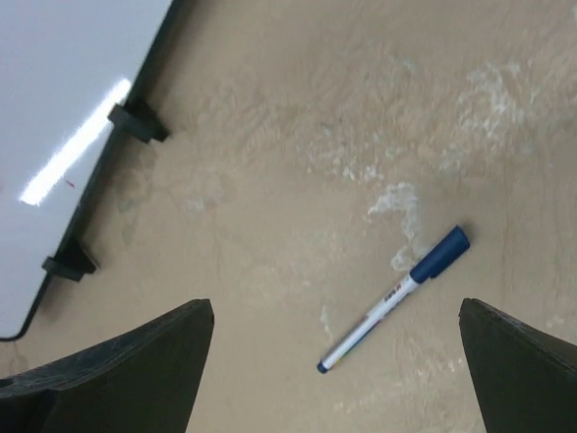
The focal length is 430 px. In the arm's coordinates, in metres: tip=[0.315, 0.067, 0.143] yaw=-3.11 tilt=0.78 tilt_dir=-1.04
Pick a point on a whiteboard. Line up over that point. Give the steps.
Whiteboard: at (28, 63)
Where the gripper would land: (422, 253)
Gap right in the image ≈ -0.244 m
Gap up in the image ≈ 0.119 m
Image right, in the arm's axes = (cos(yaw), sin(yaw)) = (cos(-3.11), sin(-3.11)) = (-1.000, -0.032)
Image up, in the arm's axes = (-sin(yaw), cos(yaw)) = (0.032, -1.000)
Move = gap right · image right + gap up · image up = -0.244 · (-1.000, -0.032) + 0.119 · (0.032, -1.000) = (0.248, -0.111) m
Goal = tip + move = (0.315, 0.067) + (0.248, -0.111) = (0.563, -0.044) m
Distance to move = √(0.248² + (-0.111)²) = 0.272 m
Lined up before moving (within 0.02 m)? 0.272 ≥ 0.02, so no
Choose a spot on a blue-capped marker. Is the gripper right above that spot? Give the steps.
Blue-capped marker: at (454, 245)
Where the gripper would land: (422, 253)
Gap right in the image ≈ 0.019 m
Gap up in the image ≈ 0.007 m
Image right, in the arm's axes = (cos(yaw), sin(yaw)) = (cos(-3.11), sin(-3.11)) = (-1.000, -0.032)
Image up, in the arm's axes = (-sin(yaw), cos(yaw)) = (0.032, -1.000)
Move = gap right · image right + gap up · image up = 0.019 · (-1.000, -0.032) + 0.007 · (0.032, -1.000) = (-0.019, -0.008) m
Goal = tip + move = (0.315, 0.067) + (-0.019, -0.008) = (0.296, 0.059) m
Distance to move = √((-0.019)² + (-0.008)²) = 0.021 m
Lined up (within 0.02 m)? 0.021 ≥ 0.02, so no
